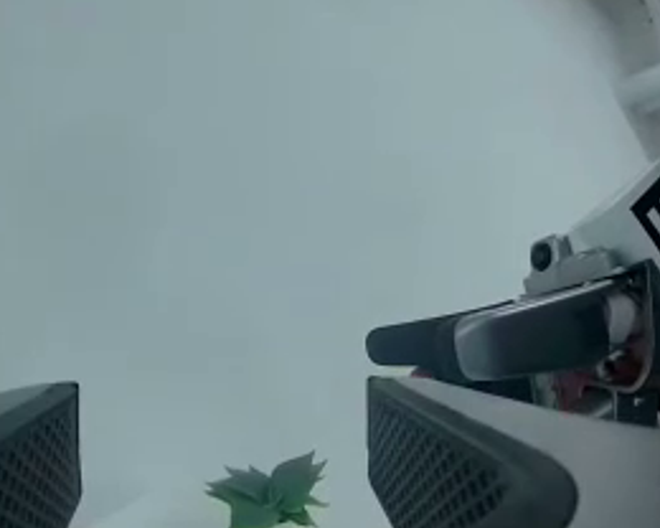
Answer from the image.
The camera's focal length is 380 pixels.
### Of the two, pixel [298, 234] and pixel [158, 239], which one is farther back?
pixel [298, 234]

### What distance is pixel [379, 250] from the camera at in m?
0.974 m

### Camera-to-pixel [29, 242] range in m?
0.597 m

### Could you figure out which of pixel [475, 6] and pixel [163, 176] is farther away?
pixel [475, 6]

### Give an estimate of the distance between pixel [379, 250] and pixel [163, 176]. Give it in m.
0.547 m

